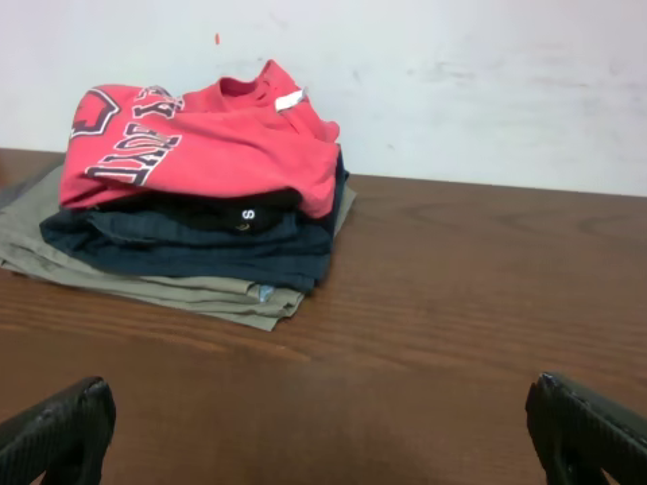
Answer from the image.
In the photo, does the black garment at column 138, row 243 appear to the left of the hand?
Yes
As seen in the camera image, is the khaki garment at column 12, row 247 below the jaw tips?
No.
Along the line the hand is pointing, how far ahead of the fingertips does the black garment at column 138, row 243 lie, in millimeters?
About 243 mm, forward only.
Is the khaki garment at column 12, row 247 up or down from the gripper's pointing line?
Move down.
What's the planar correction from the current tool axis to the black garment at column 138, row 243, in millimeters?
You'd move 147 mm to the left and 81 mm down.
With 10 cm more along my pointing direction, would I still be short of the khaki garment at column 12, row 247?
Yes
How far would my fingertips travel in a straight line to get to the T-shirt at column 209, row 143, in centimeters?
Around 30.2 cm, I'd say.
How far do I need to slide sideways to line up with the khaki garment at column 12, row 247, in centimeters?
Maybe 26.8 cm to the left.
